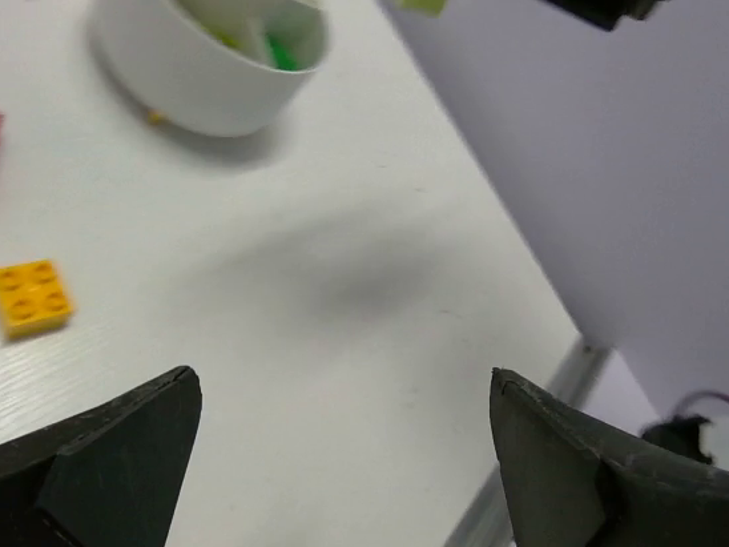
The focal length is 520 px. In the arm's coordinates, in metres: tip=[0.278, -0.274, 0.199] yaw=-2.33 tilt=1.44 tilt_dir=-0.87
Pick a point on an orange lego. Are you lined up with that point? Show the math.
Orange lego: pixel (29, 300)
Spot straight below the gripper: (125, 485)
Offset right in the picture ≈ -0.072 m
Offset up in the picture ≈ 0.076 m
Picture right, in the arm's axes = (cos(yaw), sin(yaw)) = (cos(-2.33), sin(-2.33)) = (-0.688, -0.725)
Picture up, in the arm's axes = (-sin(yaw), cos(yaw)) = (0.725, -0.688)
Move = offset right × picture right + offset up × picture up = -0.072 × (-0.688, -0.725) + 0.076 × (0.725, -0.688) = (0.105, 0.000) m
Goal = tip + move = (0.278, -0.274) + (0.105, 0.000) = (0.383, -0.274) m
Distance to move = √(0.105² + 0.000²) = 0.105 m
Lined up (within 0.02 m)? 0.105 ≥ 0.02, so no
